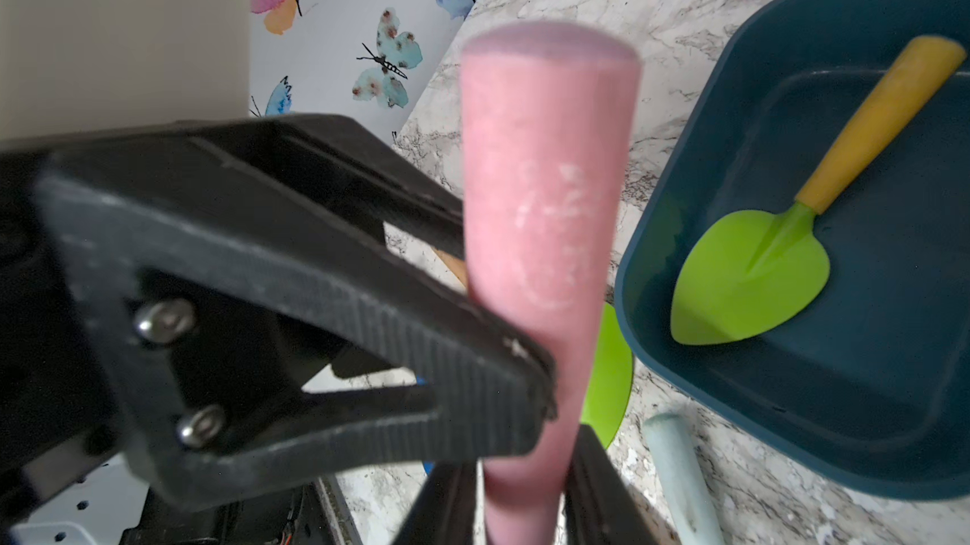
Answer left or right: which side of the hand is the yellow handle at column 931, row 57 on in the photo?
right
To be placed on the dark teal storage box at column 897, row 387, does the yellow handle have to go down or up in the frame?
down
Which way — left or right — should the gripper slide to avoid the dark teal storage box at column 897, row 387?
left
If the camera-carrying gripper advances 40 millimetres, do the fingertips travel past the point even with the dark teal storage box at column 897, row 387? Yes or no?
No.
